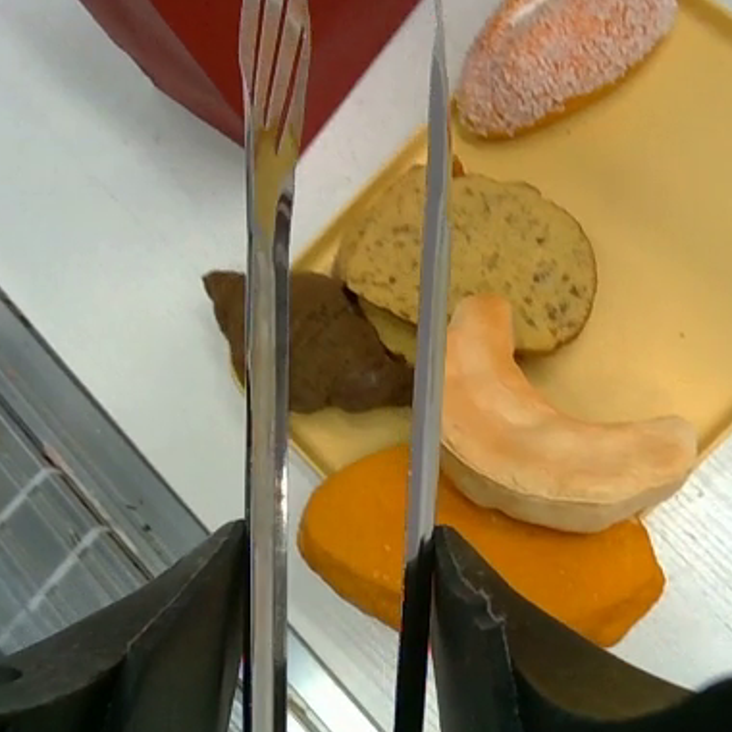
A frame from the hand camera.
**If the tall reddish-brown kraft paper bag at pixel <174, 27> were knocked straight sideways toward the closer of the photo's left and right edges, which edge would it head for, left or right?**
left

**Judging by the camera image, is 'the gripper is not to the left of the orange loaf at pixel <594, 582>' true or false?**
false

